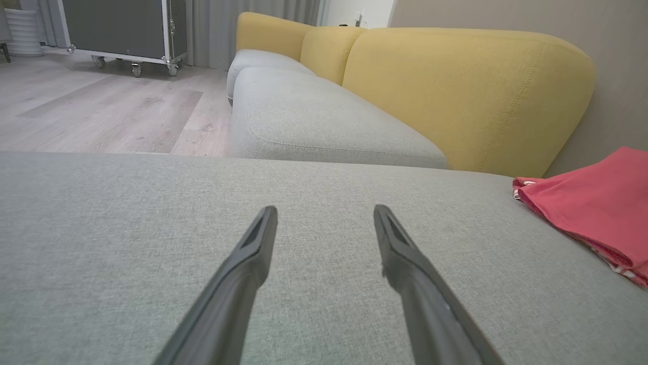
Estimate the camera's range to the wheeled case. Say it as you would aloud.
one thousand seven hundred seventy-three millimetres
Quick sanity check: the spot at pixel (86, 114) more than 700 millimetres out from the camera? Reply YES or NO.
YES
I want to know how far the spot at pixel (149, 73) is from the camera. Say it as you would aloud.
two thousand one hundred fifty-one millimetres
